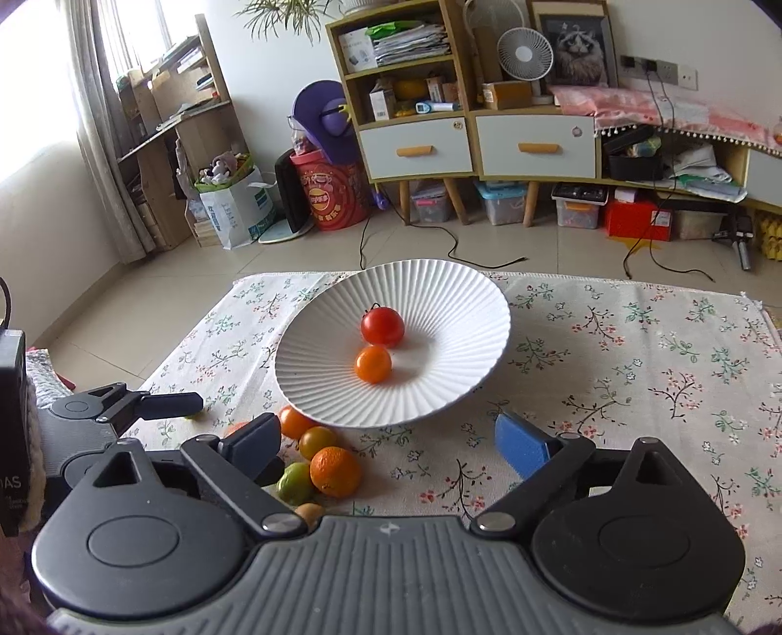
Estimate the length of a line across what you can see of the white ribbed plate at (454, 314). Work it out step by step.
Real size ~ 20.6 cm
Edges: (278, 382), (508, 305)
Size in the image = sqrt((508 - 278)**2 + (382 - 305)**2) = 243 px
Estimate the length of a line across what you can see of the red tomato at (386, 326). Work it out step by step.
Real size ~ 4.1 cm
Edges: (361, 322), (404, 330)
Size in the image = sqrt((404 - 361)**2 + (330 - 322)**2) = 44 px
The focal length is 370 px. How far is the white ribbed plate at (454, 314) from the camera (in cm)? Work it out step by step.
Distance = focal length * real size / size in the image = 370 * 20.6 / 243 = 31.4 cm
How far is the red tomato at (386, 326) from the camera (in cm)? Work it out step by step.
Distance = focal length * real size / size in the image = 370 * 4.1 / 44 = 34.5 cm
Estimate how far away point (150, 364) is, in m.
1.078
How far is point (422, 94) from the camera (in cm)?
106.4
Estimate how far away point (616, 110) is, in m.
0.737
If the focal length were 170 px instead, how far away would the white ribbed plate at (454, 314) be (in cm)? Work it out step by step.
Distance = focal length * real size / size in the image = 170 * 20.6 / 243 = 14.4 cm
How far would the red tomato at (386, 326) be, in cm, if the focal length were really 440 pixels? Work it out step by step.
Distance = focal length * real size / size in the image = 440 * 4.1 / 44 = 41.0 cm
